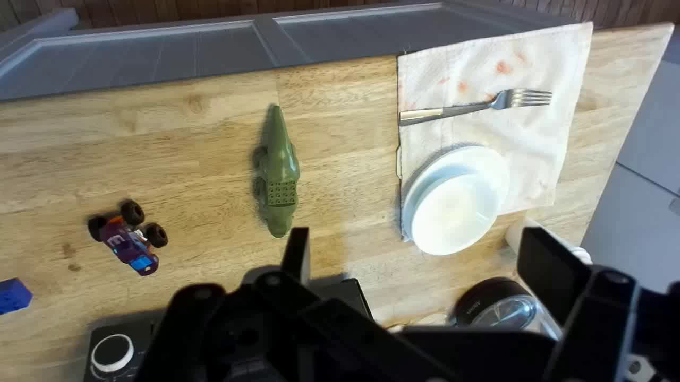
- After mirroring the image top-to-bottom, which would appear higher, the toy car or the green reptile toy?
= the toy car
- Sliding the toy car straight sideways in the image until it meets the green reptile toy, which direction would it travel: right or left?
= right
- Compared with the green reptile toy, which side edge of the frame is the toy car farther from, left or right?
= right
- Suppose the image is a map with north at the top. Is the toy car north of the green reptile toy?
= no
